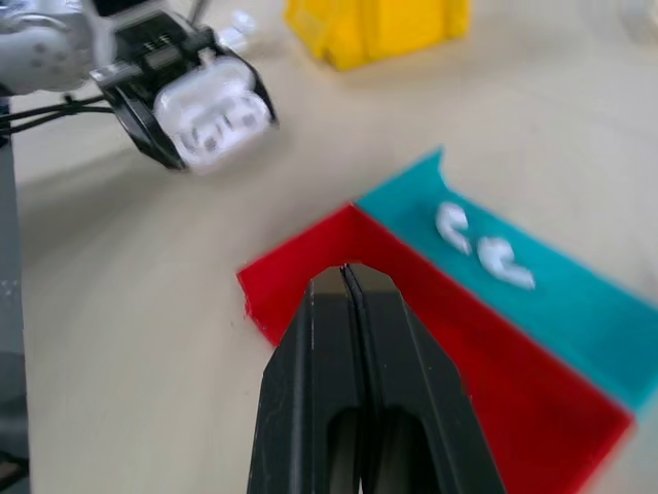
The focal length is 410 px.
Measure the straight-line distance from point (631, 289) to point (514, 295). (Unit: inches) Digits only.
2.2

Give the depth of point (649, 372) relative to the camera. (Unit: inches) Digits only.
6.6

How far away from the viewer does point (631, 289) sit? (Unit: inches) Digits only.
8.0

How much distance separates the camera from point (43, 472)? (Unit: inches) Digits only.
7.1

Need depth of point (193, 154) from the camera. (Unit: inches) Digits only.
8.4

